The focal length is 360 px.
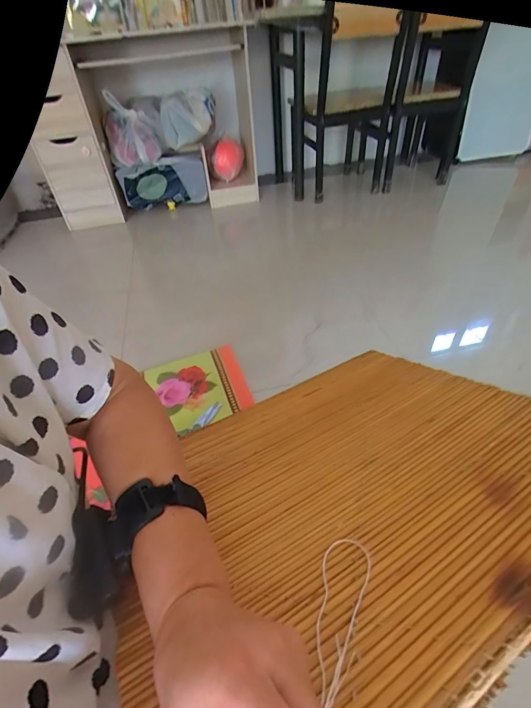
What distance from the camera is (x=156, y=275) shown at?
2.091 m

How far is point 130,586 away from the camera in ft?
0.982

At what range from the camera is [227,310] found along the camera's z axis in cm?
222.8

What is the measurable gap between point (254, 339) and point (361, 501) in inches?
81.06

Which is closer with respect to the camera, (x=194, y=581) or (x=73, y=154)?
(x=194, y=581)

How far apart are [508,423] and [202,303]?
6.394 ft

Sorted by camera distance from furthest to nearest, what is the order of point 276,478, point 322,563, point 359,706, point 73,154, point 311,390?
1. point 73,154
2. point 311,390
3. point 276,478
4. point 322,563
5. point 359,706

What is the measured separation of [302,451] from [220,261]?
173.2 cm

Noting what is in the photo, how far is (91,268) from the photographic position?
6.059 ft

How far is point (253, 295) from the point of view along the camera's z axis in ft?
7.283

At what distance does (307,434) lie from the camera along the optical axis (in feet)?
1.531

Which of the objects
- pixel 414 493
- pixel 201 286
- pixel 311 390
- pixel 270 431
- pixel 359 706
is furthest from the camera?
pixel 201 286

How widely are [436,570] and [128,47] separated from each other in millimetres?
1788

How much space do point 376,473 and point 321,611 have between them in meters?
0.151

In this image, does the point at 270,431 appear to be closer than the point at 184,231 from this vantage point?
Yes

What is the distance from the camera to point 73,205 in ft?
5.522

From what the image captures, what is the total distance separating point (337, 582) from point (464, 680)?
93 millimetres

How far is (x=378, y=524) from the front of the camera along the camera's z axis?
0.321m

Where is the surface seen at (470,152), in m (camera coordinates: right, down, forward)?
(1.187, -1.161, 2.115)

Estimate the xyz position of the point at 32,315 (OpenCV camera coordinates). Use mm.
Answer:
(-177, -29, 275)

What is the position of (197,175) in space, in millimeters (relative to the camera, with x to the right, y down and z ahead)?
(-322, -848, 1727)

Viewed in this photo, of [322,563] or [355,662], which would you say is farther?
[322,563]

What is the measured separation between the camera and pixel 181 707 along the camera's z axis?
7.09 inches
